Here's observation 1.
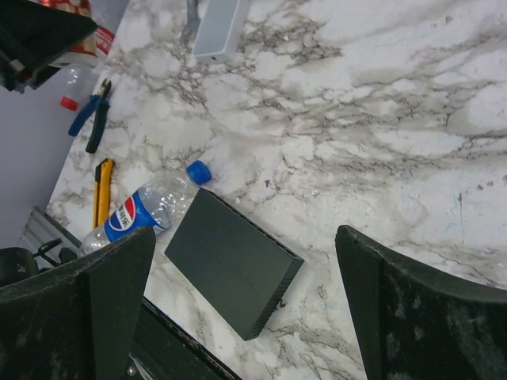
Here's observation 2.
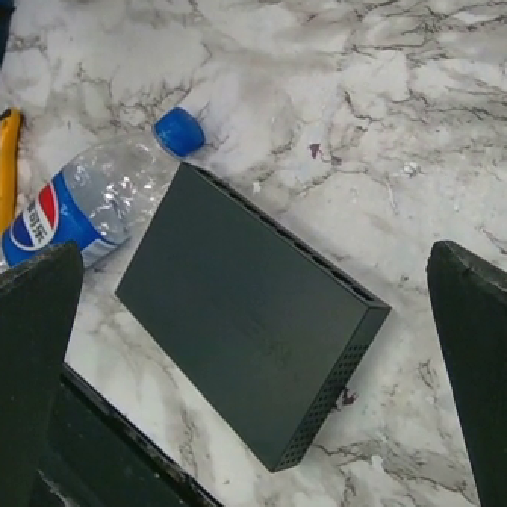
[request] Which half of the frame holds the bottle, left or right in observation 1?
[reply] left
